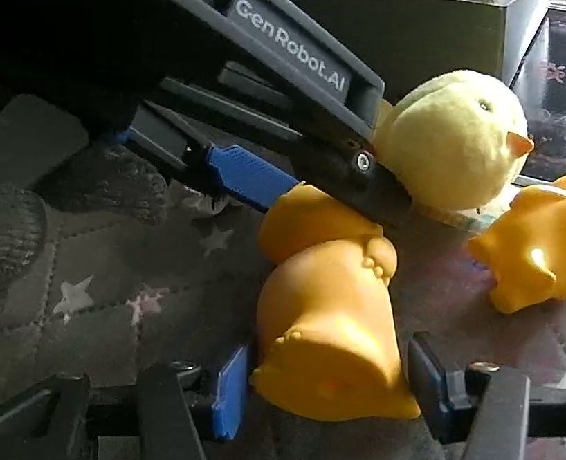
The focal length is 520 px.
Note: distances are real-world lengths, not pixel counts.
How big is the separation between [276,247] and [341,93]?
7.3 cm

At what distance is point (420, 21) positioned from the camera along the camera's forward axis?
9.42 inches

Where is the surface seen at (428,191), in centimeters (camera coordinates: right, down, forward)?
(5.1, -1.4, 17.4)

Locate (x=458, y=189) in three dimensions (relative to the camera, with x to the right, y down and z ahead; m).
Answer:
(0.060, -0.014, 0.169)

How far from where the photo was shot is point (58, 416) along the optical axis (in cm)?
7.5

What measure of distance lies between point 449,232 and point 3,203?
6.86 inches

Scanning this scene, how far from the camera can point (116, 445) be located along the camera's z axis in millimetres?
165

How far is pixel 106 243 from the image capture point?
0.820ft

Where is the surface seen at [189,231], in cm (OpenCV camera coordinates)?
(-4.5, 0.1, 24.4)

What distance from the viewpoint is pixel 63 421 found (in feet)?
0.24

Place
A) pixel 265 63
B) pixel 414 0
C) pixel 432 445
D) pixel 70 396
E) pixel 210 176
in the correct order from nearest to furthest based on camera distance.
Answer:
pixel 70 396
pixel 265 63
pixel 432 445
pixel 210 176
pixel 414 0

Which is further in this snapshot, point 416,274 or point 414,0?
point 414,0

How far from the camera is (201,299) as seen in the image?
0.21 metres

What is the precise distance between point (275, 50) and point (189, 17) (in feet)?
0.07

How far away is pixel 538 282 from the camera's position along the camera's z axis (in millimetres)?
154

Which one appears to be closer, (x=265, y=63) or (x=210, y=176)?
(x=265, y=63)

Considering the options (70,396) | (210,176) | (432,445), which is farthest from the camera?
(210,176)

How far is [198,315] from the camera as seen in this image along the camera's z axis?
0.21 metres

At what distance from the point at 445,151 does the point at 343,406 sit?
0.295ft

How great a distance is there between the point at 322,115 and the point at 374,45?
0.17 m

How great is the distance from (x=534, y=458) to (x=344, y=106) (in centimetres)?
12.4

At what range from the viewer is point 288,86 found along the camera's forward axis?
108 mm

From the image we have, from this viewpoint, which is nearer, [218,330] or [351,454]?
[351,454]
